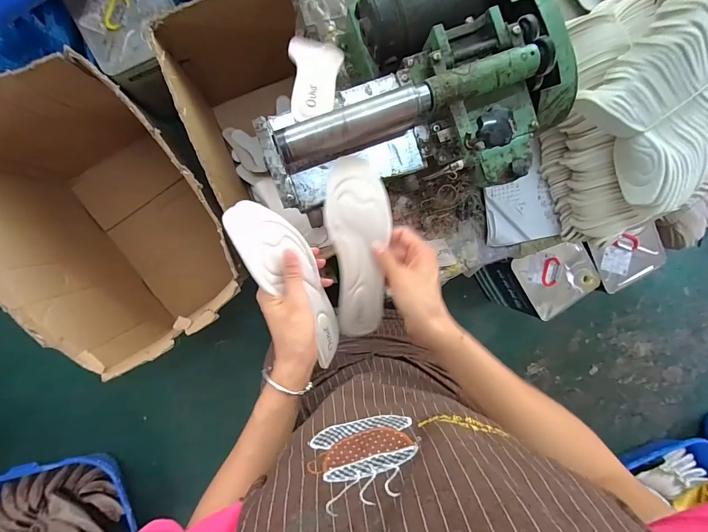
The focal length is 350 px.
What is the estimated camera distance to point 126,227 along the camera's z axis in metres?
1.245

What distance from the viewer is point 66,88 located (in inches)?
33.15

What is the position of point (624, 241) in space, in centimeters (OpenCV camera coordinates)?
(88.8, -8.2, 113.7)

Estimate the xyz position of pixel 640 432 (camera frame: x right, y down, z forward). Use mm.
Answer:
(1330, 772, 1609)

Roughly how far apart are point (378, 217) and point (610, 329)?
1.618 metres

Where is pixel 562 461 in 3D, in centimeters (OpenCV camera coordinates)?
(18.8, 17.5, 31.2)

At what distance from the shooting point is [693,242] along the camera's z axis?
4.670ft

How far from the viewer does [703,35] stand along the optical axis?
1.486 feet

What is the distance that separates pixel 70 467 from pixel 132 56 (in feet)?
4.494

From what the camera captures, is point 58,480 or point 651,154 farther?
point 58,480

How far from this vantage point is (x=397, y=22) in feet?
1.472

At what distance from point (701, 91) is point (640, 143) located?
92 millimetres

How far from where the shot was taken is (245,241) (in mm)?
332

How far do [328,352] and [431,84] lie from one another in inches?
13.03

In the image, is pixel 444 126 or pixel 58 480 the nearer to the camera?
pixel 444 126

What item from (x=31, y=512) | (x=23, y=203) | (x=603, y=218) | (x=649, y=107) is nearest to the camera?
(x=649, y=107)

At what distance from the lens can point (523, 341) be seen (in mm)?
1448

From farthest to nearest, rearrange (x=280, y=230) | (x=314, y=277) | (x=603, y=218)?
(x=603, y=218), (x=314, y=277), (x=280, y=230)

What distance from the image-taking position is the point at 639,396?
5.162 feet

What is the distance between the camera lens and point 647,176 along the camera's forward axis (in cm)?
52.8

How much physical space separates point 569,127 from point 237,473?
706mm

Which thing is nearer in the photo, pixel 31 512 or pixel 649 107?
pixel 649 107

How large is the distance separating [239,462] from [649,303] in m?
1.884
